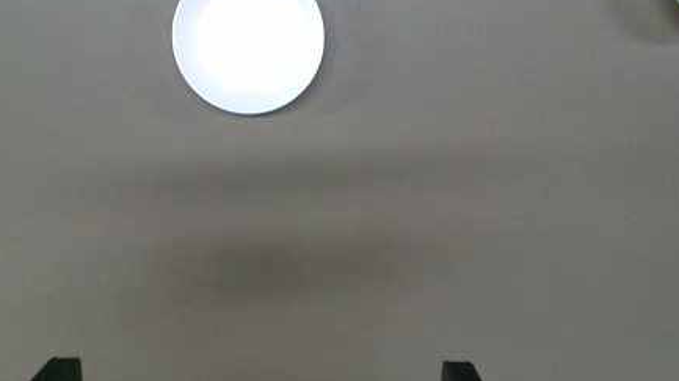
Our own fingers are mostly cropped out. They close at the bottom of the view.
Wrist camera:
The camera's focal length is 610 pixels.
three-part gripper move to the small bright circle @ (x=246, y=22) (metres; positive means left and down and forward)	[0.04, -0.13, 0.36]
